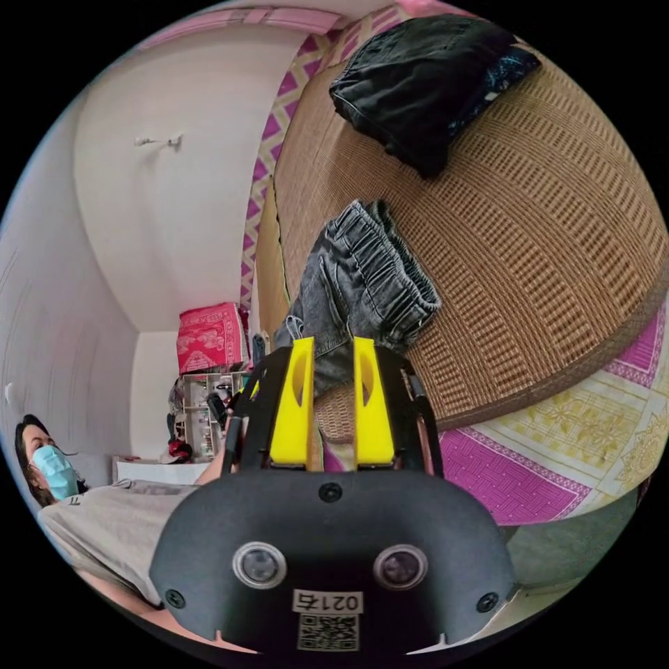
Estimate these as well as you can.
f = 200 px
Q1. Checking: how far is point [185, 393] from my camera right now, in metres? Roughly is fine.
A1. 2.57 metres.

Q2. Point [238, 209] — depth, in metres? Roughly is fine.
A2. 1.63 metres.

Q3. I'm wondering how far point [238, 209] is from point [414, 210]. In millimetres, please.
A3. 2168 millimetres.

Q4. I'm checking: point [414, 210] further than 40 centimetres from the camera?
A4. No.

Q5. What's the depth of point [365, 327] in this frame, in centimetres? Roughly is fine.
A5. 27 centimetres.

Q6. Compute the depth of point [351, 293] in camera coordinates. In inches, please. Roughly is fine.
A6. 12 inches.

